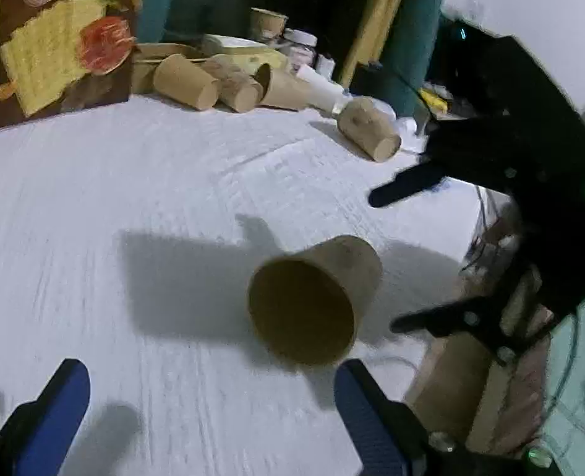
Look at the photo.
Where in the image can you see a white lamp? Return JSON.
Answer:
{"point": null}
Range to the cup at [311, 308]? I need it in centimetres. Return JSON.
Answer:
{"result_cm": 27.2}
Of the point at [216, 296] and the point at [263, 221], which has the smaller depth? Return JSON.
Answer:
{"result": "point at [216, 296]"}
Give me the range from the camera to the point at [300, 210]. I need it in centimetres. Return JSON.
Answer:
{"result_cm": 38.5}
